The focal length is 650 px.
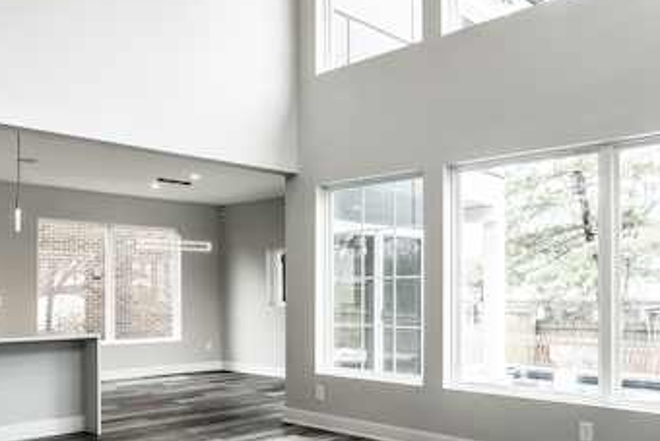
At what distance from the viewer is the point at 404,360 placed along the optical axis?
211 inches

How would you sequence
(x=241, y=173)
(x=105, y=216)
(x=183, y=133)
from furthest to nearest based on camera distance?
(x=105, y=216) → (x=241, y=173) → (x=183, y=133)

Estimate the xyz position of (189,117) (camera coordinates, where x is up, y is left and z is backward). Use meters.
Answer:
(0.84, 1.18, -5.38)

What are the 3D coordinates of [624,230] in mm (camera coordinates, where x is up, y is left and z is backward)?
(-85, -1862, -4407)

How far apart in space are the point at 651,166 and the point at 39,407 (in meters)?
4.89

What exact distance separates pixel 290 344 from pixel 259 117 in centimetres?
213

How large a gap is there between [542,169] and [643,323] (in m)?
1.23

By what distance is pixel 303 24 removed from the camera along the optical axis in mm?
6377

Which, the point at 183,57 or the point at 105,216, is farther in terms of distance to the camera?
the point at 105,216

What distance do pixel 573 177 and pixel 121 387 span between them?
5.83 m

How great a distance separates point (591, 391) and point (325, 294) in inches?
95.4

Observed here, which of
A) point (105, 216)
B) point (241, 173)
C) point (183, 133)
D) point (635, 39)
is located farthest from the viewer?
point (105, 216)

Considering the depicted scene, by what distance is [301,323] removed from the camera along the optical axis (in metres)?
6.02

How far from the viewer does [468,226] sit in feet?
17.0

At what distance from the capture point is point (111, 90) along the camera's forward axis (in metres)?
4.87

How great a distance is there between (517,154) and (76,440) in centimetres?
408

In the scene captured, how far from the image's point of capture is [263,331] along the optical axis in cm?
942

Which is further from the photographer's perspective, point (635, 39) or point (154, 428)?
point (154, 428)

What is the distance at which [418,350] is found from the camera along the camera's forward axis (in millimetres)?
5263

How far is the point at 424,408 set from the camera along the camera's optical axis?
509 cm

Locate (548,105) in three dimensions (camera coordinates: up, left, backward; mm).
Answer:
(753, -1456, -4709)

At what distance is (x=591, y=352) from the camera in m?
4.44
